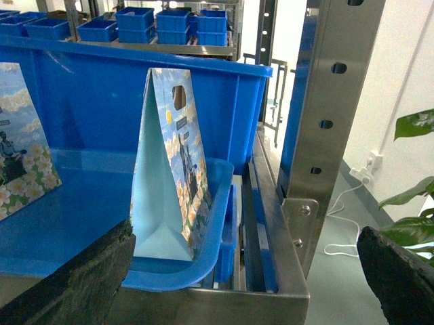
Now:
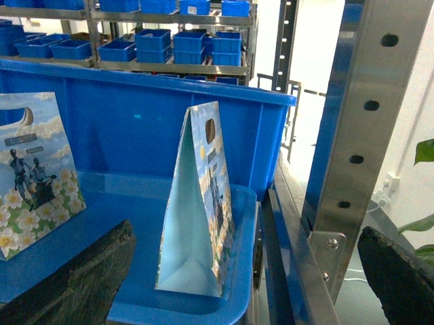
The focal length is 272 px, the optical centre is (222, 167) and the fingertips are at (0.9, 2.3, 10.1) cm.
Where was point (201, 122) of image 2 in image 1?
[166, 86]
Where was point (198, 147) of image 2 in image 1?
[163, 111]
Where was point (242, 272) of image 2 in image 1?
[213, 235]
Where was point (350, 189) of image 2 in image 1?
[320, 154]
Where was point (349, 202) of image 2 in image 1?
[320, 168]
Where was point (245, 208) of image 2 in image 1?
[221, 179]
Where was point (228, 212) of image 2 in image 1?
[204, 182]
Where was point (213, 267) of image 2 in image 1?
[184, 231]
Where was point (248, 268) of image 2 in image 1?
[218, 231]
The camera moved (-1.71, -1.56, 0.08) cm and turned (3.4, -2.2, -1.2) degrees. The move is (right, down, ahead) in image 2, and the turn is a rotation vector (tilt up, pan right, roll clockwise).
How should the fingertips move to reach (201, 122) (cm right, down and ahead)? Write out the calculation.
Same point in image 1: (166, 86)
Lens distortion: small
Without the rotation = (166, 86) rotated by (-3.4, 2.2, 1.2) degrees = (179, 103)
Disparity in x = 179 - 201 = -22 px
Pixels from centre = 179 - 222 = -43 px
Depth = (focal length · move right - pixels from centre · move ahead) / disparity = (272 · (-1.71) - (-43) · 0.08) / (-22) = (-465.12 - (-3.44)) / (-22) = -461.68 / (-22) = 21.0 cm
Right of the camera = (x - centre x) · depth / focal length = (201 - 222) · 21.0 / 272 = -1.6 cm
Down from the camera = (y - centre y) · depth / focal length = (122 - 167) · 21.0 / 272 = -3.5 cm
Offset = (right, down, depth) - fingertips = (-1.6, -3.5, 21.0) - (0.9, 2.3, 10.1) = (-2.5, -5.8, 10.9) cm
Would the fingertips close on that exact spot? no
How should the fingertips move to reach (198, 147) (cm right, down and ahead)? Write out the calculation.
Same point in image 1: (163, 111)
Lens distortion: small
Without the rotation = (163, 111) rotated by (-3.4, 2.2, 1.2) degrees = (175, 127)
Disparity in x = 175 - 198 = -23 px
Pixels from centre = 175 - 222 = -47 px
Depth = (focal length · move right - pixels from centre · move ahead) / disparity = (272 · (-1.71) - (-47) · 0.08) / (-23) = (-465.12 - (-3.76)) / (-23) = -461.36 / (-23) = 20.1 cm
Right of the camera = (x - centre x) · depth / focal length = (198 - 222) · 20.1 / 272 = -1.8 cm
Down from the camera = (y - centre y) · depth / focal length = (147 - 167) · 20.1 / 272 = -1.5 cm
Offset = (right, down, depth) - fingertips = (-1.8, -1.5, 20.1) - (0.9, 2.3, 10.1) = (-2.7, -3.8, 10.0) cm
Would the fingertips close on that exact spot? no
